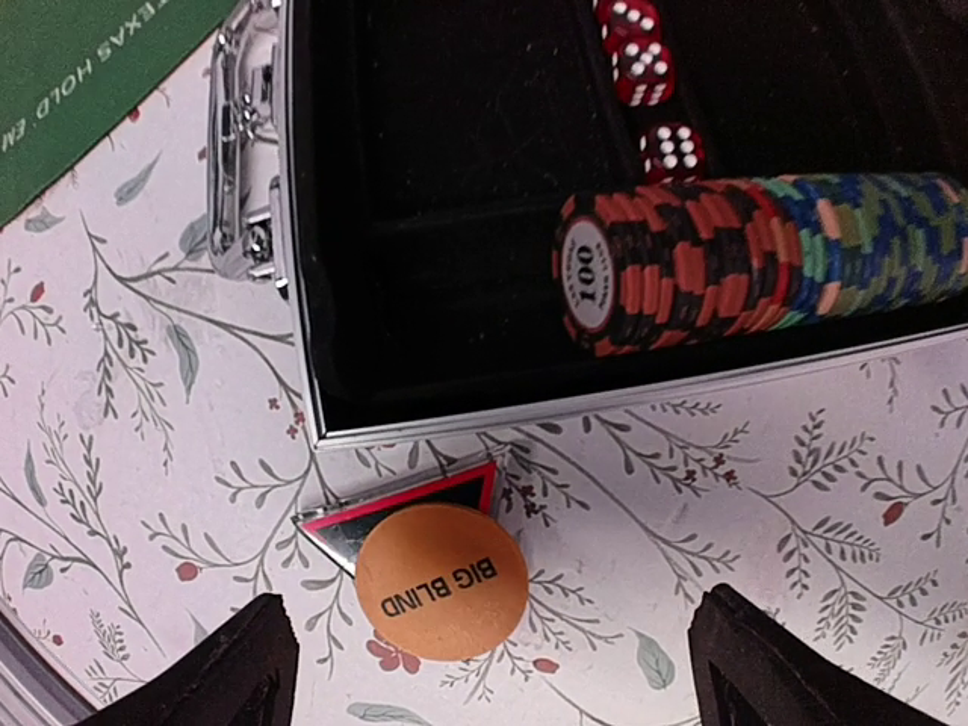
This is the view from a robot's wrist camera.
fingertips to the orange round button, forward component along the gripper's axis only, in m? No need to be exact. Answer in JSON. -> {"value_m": 0.03}
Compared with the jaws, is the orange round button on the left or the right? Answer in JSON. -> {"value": "left"}
